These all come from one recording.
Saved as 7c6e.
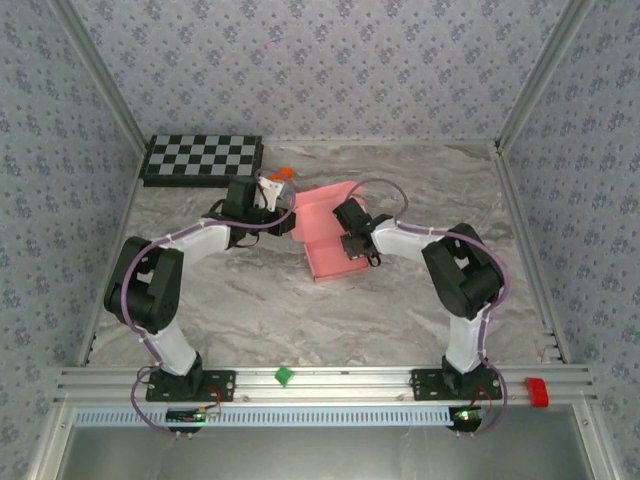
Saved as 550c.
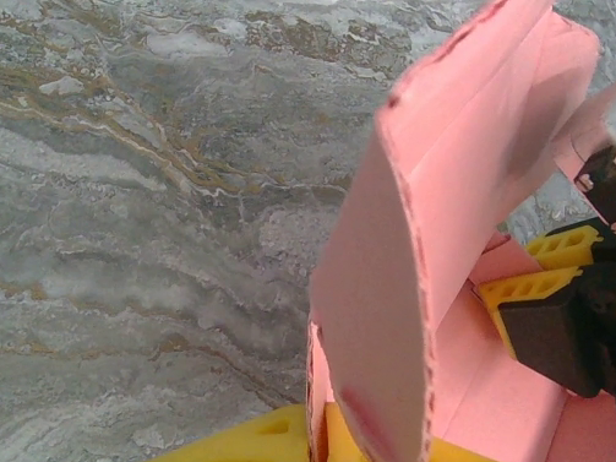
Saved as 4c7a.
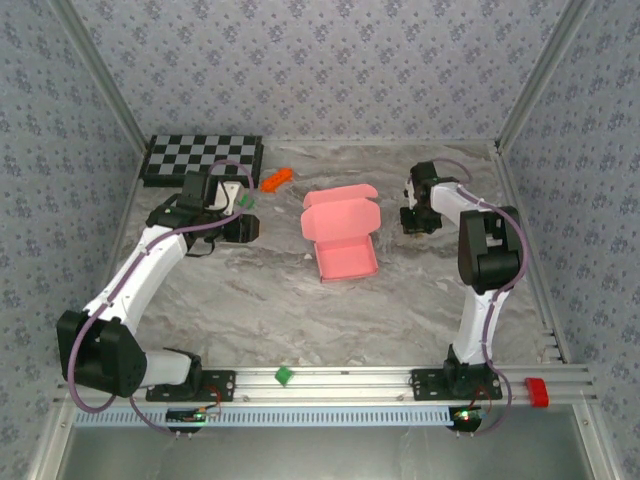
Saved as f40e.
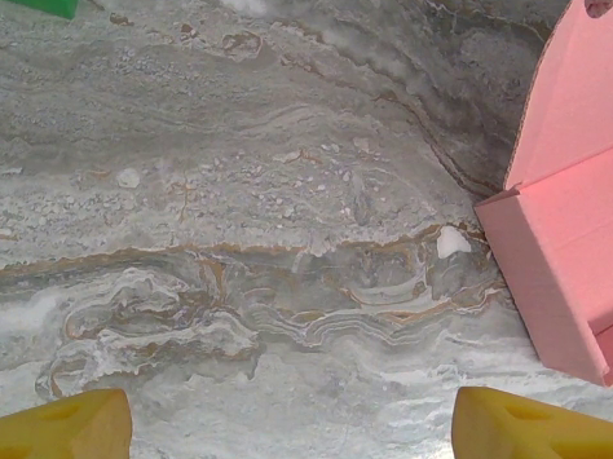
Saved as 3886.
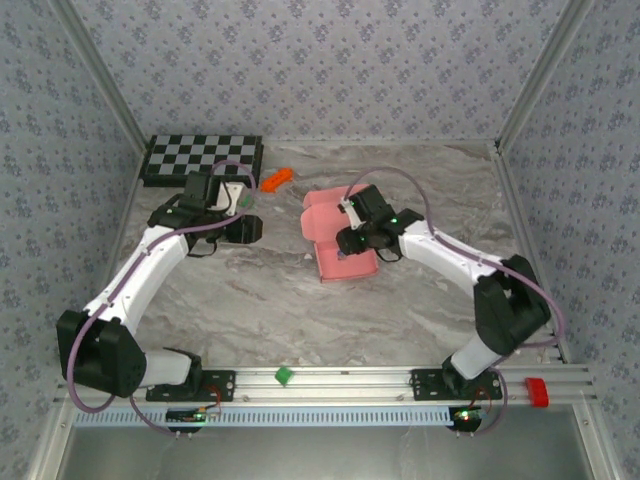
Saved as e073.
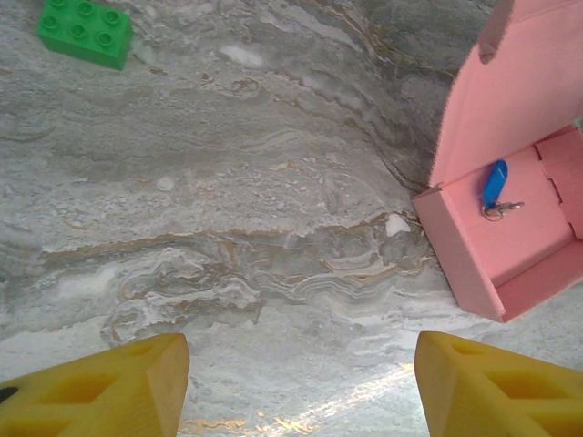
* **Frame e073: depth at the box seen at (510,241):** 0.32 m
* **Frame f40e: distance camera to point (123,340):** 0.24 m
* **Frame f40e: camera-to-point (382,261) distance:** 0.28 m
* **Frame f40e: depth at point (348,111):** 0.28 m
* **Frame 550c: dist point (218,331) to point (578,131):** 0.15 m
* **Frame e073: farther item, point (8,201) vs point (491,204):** point (491,204)
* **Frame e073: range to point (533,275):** 0.31 m
